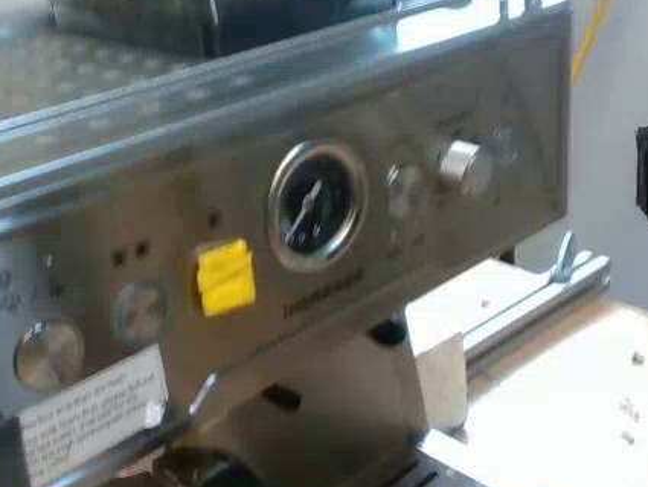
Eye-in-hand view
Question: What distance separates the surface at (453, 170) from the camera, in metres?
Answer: Roughly 0.35 metres from the viewpoint.

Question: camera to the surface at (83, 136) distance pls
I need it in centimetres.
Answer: The camera is 26 centimetres from the surface at (83, 136).

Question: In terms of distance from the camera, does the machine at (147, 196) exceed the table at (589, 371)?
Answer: no

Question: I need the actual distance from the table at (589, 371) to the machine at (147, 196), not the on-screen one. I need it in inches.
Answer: roughly 21 inches

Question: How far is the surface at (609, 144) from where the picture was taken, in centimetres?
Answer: The camera is 129 centimetres from the surface at (609, 144).

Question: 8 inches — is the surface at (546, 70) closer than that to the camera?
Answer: no

